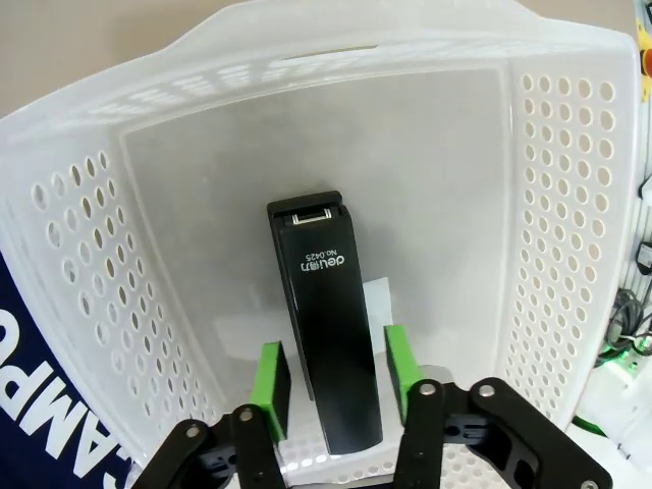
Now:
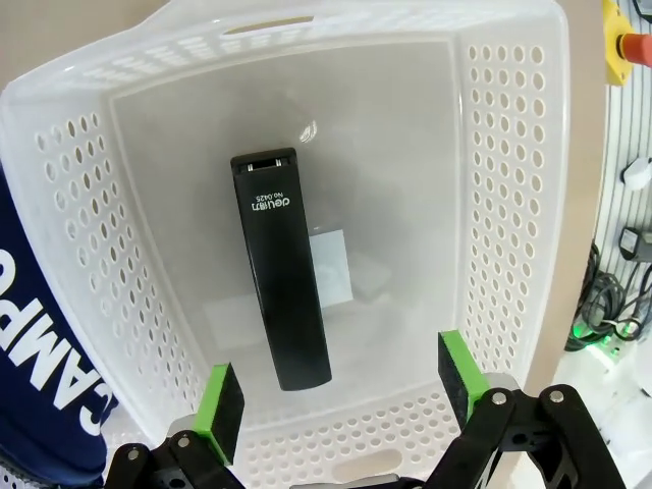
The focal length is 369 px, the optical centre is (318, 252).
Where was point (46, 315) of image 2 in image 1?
[57, 378]
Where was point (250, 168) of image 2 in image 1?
[295, 220]
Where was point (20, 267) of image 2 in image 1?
[24, 329]
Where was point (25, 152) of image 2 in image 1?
[22, 213]
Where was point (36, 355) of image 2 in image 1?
[49, 421]
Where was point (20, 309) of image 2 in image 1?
[28, 373]
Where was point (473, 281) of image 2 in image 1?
[516, 321]
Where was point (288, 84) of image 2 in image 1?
[330, 116]
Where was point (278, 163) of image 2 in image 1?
[328, 214]
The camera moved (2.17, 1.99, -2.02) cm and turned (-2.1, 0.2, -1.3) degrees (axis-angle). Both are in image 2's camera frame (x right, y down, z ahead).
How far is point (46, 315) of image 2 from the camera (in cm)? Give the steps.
Match in image 1: (57, 378)
Lens distortion: too large to triangulate
Depth ≈ 17.3 cm
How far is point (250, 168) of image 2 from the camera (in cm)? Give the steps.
Match in image 1: (295, 220)
Lens distortion: small
Without the rotation = (295, 220) rotated by (2.1, -0.2, 1.3) degrees = (295, 206)
Shift in x = 295 − 250 = 45 px
Pixels from centre = 295 − 318 = -23 px
Depth = (focal length × move right − pixels from centre × move ahead) / shift = (369 × 2.17 − (-23) × (-2.02)) / 45 = (800.73 − 46.46) / 45 = 754.27 / 45 = 16.8 cm
